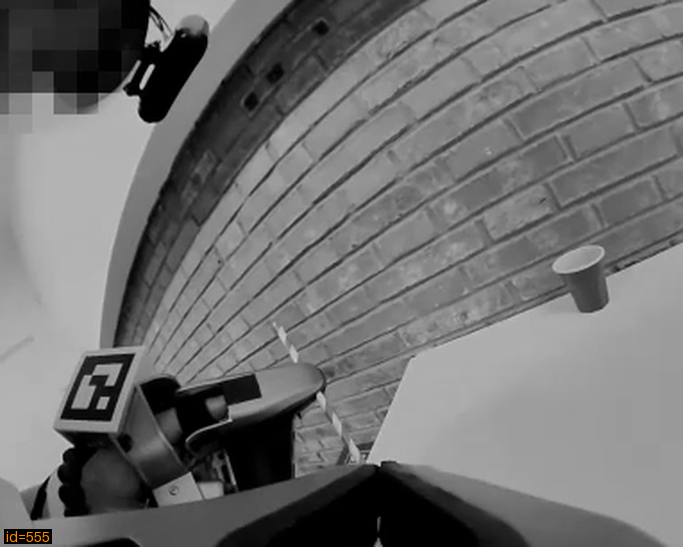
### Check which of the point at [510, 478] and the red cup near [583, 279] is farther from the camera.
The red cup near [583, 279].

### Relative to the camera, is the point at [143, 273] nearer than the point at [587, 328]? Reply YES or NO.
NO.

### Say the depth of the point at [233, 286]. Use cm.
76.8 cm.

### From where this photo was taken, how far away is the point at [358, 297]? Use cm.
59.6 cm.

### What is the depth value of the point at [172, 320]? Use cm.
100.0 cm.

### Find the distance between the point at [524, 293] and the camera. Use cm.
43.5 cm.

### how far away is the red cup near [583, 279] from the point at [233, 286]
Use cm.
80.1 cm.

